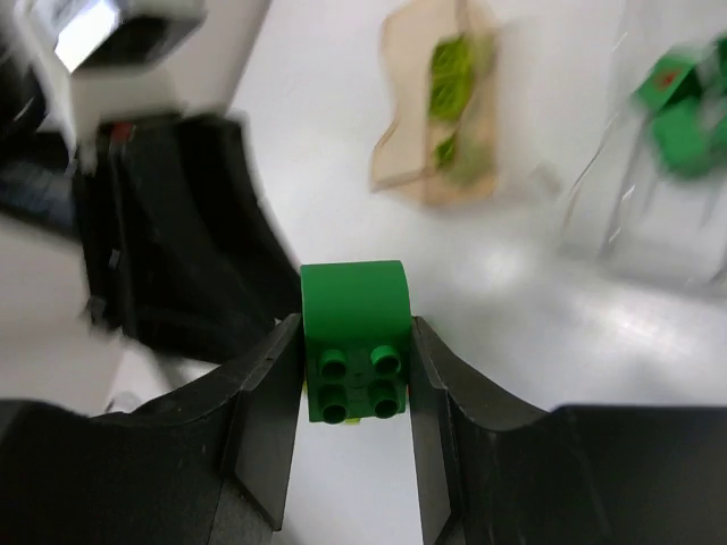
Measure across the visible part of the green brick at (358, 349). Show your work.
Real size ≈ 4.7 cm
Endpoints: (354, 264), (362, 417)
Apparent size = √((362 - 354)² + (417 - 264)²) = 153 px
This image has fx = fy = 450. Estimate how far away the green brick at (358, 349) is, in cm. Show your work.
Depth = focal length · real size / apparent size = 450 · 4.7 / 153 = 13.8 cm
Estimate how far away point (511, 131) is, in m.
0.355
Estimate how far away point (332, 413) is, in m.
0.135
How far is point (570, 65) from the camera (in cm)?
33.3
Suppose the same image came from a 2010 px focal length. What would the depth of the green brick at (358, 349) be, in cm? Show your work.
Depth = focal length · real size / apparent size = 2010 · 4.7 / 153 = 61.7 cm
